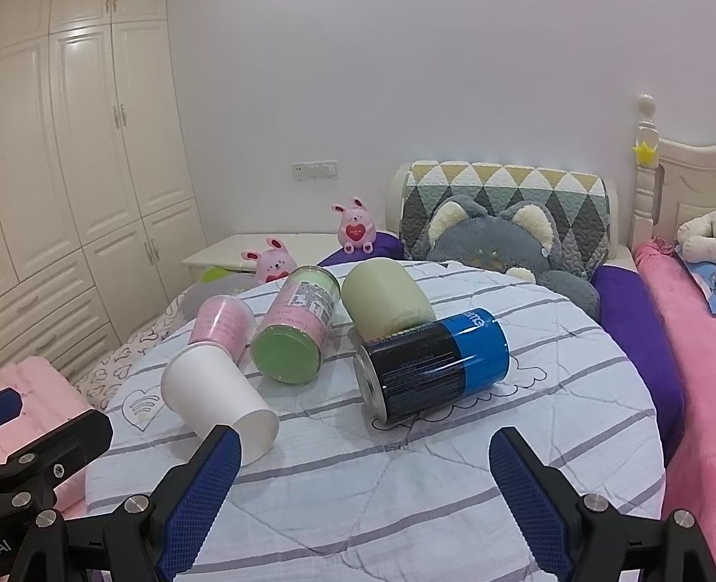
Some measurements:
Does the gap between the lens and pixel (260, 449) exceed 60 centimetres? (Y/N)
N
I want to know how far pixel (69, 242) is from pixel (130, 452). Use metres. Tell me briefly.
Taking depth into account, pixel (69, 242) and pixel (130, 452) are 1.705 metres apart.
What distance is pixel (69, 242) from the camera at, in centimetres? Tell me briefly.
Seen from the camera, pixel (69, 242) lies at a depth of 134.0 centimetres.
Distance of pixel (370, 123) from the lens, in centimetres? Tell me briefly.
From where the picture was taken, pixel (370, 123) is about 127.9 centimetres away.
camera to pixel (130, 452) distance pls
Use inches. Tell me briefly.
Pixel (130, 452) has a depth from the camera of 9.7 inches.
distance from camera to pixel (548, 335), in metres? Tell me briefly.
From the lens, pixel (548, 335) is about 0.329 metres away.
